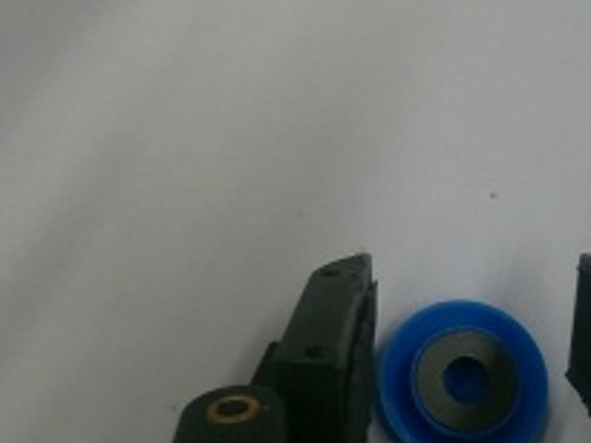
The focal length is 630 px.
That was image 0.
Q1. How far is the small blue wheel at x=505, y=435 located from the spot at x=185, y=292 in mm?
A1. roughly 65 millimeters

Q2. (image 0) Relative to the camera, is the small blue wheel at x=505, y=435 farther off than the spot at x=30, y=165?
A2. no

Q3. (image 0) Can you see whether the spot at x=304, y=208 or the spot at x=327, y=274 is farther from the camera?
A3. The spot at x=304, y=208.

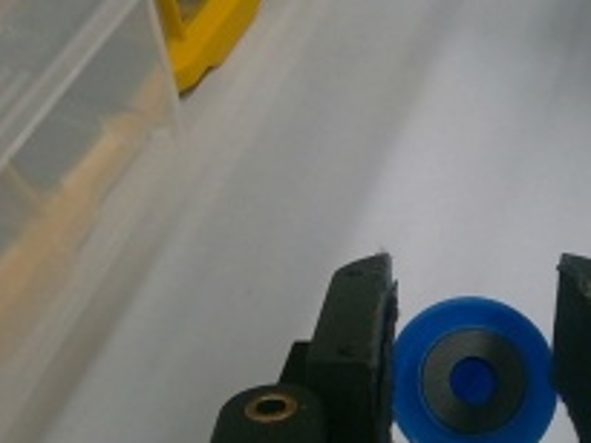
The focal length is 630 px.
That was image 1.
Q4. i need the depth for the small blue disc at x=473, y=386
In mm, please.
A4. The depth is 84 millimeters.

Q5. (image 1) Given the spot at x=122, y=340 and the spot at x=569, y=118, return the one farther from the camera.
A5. The spot at x=569, y=118 is further away.

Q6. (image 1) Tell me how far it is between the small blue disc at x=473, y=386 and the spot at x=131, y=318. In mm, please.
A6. Close to 235 millimeters.

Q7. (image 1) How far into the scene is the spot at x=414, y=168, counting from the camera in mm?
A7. Approximately 329 millimeters.

